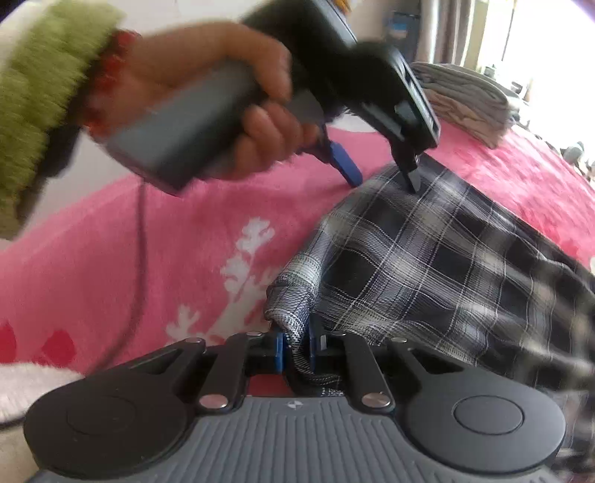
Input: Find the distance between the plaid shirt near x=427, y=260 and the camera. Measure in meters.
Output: ~0.193 m.
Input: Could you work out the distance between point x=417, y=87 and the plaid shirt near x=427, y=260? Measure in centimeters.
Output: ~12.6 cm.
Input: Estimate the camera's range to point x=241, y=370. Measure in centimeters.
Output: ~7.0 cm.
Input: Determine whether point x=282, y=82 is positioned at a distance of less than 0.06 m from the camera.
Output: No.
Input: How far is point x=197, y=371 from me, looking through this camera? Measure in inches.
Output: ~2.9 in.
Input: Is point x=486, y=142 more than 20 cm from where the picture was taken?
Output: Yes.
